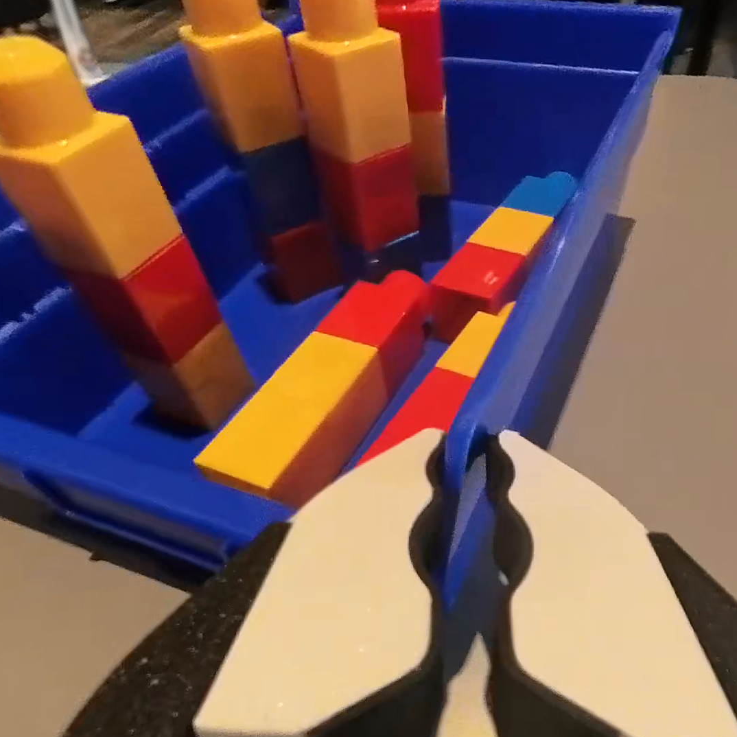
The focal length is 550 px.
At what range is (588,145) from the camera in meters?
0.311

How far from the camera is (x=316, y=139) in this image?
25.4cm

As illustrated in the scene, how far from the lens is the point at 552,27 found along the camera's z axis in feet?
0.968

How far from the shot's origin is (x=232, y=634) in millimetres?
72

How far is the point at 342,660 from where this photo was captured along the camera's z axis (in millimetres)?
66

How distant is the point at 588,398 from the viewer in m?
0.239

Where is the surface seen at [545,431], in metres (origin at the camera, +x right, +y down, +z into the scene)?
(0.077, 0.028, 0.227)

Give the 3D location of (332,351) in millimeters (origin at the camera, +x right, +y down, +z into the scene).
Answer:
(-11, -4, 220)

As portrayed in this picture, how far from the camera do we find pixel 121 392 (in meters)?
0.278

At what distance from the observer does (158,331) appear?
220mm

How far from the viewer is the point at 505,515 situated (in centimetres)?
9.4

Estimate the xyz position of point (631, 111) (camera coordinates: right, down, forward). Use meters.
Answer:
(0.104, -0.097, 0.221)
